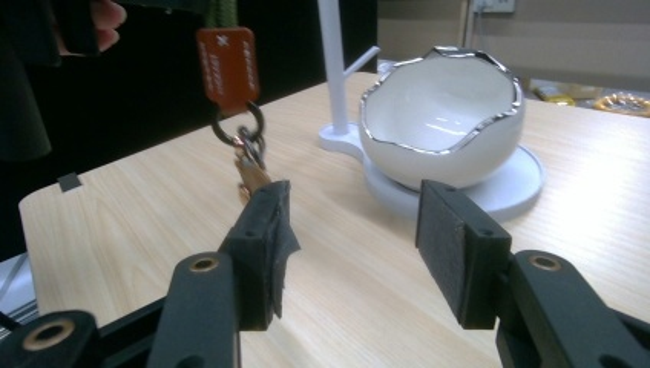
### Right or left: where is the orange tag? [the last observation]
left

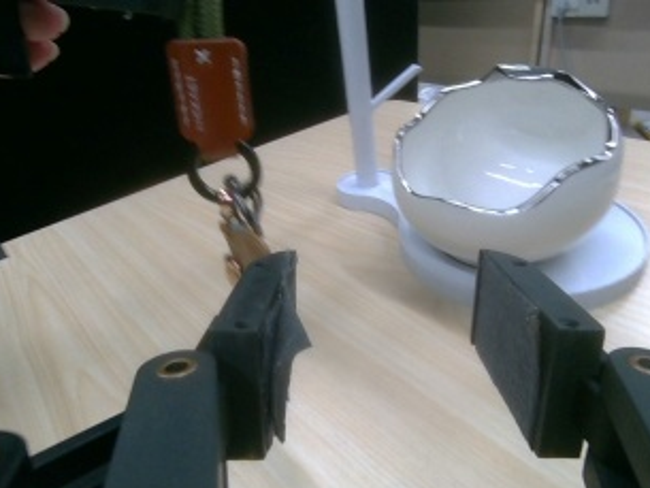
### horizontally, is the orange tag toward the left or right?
left

